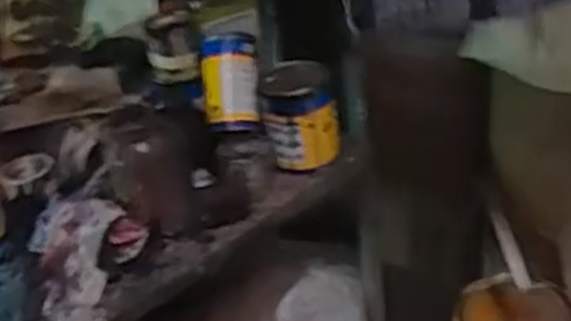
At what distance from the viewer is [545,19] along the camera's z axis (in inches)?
31.52

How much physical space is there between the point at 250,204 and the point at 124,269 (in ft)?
0.636

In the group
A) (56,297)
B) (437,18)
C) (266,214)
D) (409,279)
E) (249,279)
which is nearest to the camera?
(437,18)

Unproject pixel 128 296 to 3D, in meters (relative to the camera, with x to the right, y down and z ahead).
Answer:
(-0.195, 0.170, 1.049)

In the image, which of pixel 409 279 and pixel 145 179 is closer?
pixel 145 179

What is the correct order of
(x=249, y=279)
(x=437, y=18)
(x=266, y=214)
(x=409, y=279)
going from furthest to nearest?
(x=249, y=279) > (x=409, y=279) > (x=266, y=214) > (x=437, y=18)

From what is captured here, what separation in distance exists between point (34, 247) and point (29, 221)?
0.132 ft

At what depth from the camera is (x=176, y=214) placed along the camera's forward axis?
112.9cm

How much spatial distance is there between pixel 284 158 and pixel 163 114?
0.177 meters

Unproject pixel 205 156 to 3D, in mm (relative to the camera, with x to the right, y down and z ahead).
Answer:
(-112, -5, 1182)

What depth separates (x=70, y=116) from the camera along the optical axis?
122.6 centimetres

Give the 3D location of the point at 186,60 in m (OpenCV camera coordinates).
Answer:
(-0.138, -0.140, 1.186)

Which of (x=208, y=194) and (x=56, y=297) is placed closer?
(x=56, y=297)

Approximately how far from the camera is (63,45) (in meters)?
1.371

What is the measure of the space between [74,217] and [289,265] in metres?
0.609

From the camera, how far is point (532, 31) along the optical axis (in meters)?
0.826

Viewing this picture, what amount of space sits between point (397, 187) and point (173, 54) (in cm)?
39.4

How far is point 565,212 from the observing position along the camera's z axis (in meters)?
1.132

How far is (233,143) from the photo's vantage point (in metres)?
1.181

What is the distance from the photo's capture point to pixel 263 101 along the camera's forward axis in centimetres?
115.0

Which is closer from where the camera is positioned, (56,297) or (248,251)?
(56,297)

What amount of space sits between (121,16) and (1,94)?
0.224 metres

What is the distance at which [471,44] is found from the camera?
89.1 centimetres
